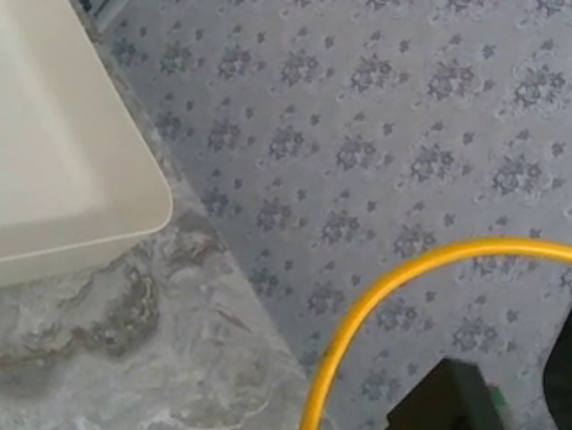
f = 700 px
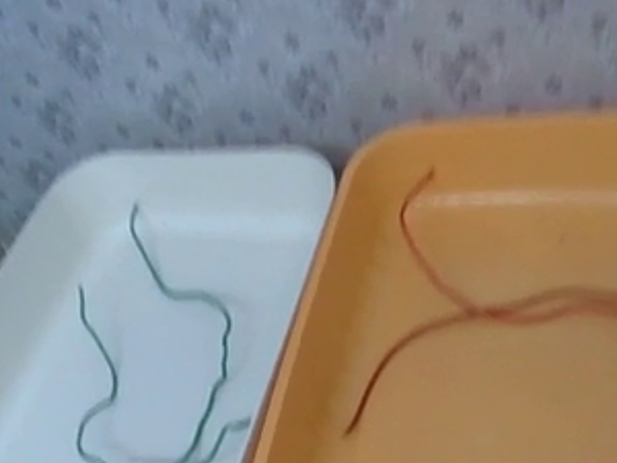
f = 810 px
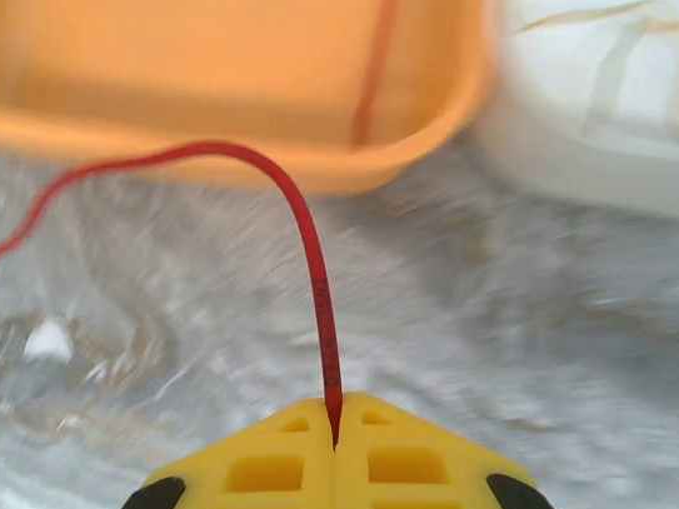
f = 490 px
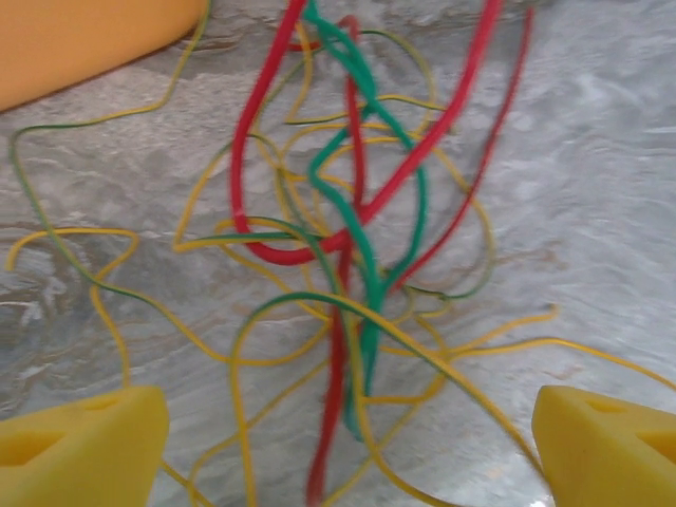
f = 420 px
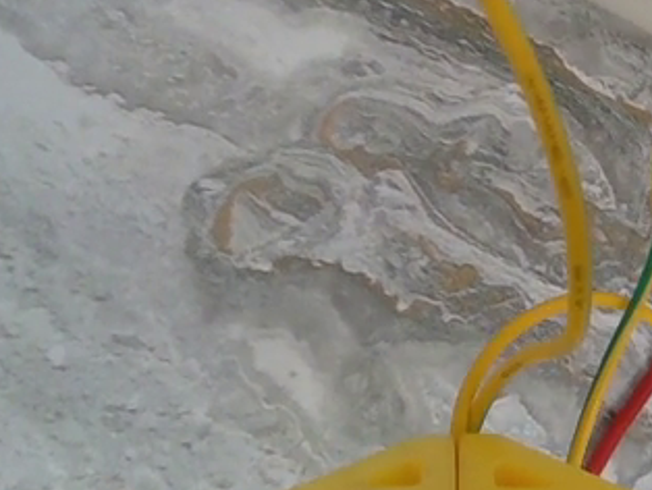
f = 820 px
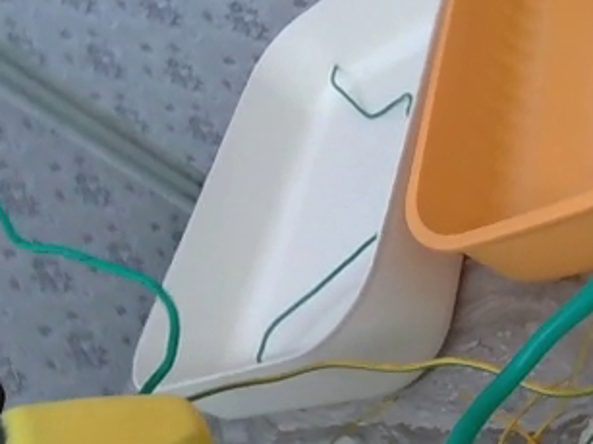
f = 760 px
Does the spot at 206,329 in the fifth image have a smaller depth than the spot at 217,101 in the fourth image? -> Yes.
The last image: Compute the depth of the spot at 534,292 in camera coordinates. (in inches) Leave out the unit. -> 15.3
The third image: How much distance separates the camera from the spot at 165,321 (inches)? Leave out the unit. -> 8.7
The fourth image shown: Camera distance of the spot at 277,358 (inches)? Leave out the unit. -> 6.3
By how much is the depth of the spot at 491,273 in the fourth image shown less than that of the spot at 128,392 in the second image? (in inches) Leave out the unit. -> 16.2
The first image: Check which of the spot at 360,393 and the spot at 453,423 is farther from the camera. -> spot at 360,393
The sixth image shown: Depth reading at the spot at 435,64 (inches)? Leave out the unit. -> 17.6
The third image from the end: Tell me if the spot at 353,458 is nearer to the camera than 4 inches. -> No.
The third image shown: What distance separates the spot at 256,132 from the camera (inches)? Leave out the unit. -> 9.4
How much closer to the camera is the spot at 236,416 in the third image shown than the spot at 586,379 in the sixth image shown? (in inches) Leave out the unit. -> 4.7
